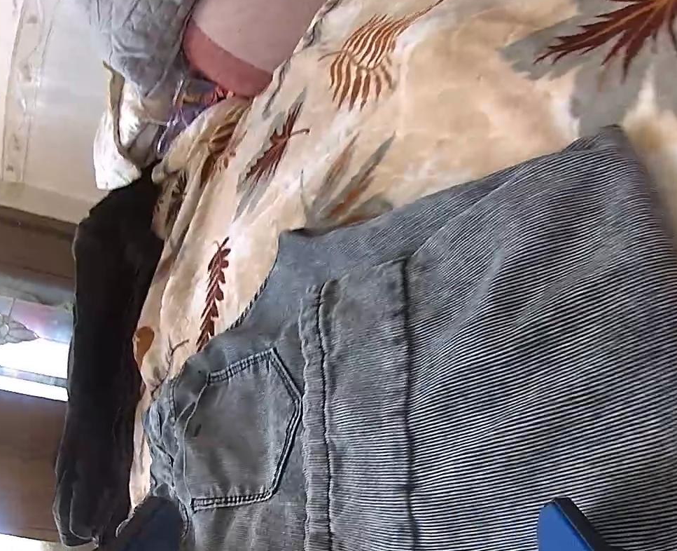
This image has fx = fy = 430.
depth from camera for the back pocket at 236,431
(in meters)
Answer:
About 0.275 meters
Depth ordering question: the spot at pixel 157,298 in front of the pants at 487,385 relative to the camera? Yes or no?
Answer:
No
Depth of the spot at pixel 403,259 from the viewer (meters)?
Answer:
About 0.200 meters
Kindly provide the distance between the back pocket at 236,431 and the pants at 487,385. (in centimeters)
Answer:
About 19.6 centimeters
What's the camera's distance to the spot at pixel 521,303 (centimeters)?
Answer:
About 13.8 centimeters
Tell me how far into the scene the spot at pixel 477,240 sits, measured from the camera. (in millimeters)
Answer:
About 164 millimeters
